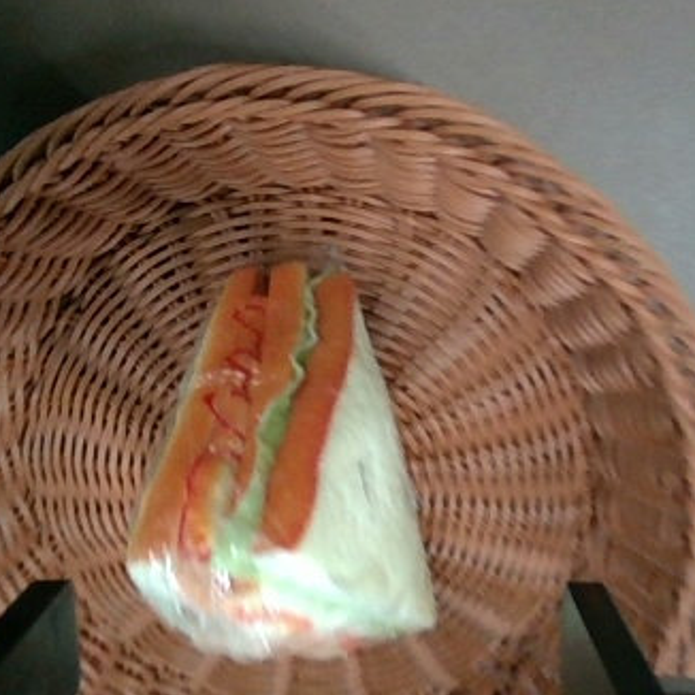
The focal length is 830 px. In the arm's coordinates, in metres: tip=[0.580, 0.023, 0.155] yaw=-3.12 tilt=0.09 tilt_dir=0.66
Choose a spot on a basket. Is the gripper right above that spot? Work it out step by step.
Basket: pixel (595, 363)
Going straight down, the gripper lands at: (358, 469)
Error right in the image ~ 0.076 m
Error up in the image ~ 0.013 m
Image right, in the arm's axes = (cos(yaw), sin(yaw)) = (cos(-3.12), sin(-3.12)) = (-1.000, -0.022)
Image up, in the arm's axes = (-sin(yaw), cos(yaw)) = (0.022, -1.000)
Move = error right * image right + error up * image up = 0.076 * (-1.000, -0.022) + 0.013 * (0.022, -1.000) = (-0.076, -0.015) m
New position = tip + move = (0.580, 0.023) + (-0.076, -0.015) = (0.504, 0.008) m
Length of the move = sqrt((-0.076)**2 + (-0.015)**2) = 0.077 m
Lined up (within 0.02 m)? 0.077 >= 0.02, so no
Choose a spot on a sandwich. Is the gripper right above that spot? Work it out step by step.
Sandwich: pixel (286, 467)
Going straight down, the gripper lands at: (358, 469)
Error right in the image ~ -0.016 m
Error up in the image ~ 0.007 m
Image right, in the arm's axes = (cos(yaw), sin(yaw)) = (cos(-3.12), sin(-3.12)) = (-1.000, -0.022)
Image up, in the arm's axes = (-sin(yaw), cos(yaw)) = (0.022, -1.000)
Move = error right * image right + error up * image up = -0.016 * (-1.000, -0.022) + 0.007 * (0.022, -1.000) = (0.016, -0.007) m
New position = tip + move = (0.580, 0.023) + (0.016, -0.007) = (0.596, 0.016) m
Length of the move = sqrt(0.016**2 + (-0.007)**2) = 0.017 m
Lined up (within 0.02 m)? 0.017 < 0.02, so yes
